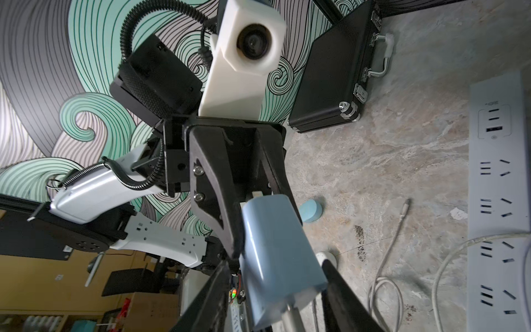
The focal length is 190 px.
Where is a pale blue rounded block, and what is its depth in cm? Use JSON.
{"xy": [276, 247], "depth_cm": 7.9}
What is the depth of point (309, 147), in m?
0.538
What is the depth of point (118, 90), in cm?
18.6
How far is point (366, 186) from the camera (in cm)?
36.1
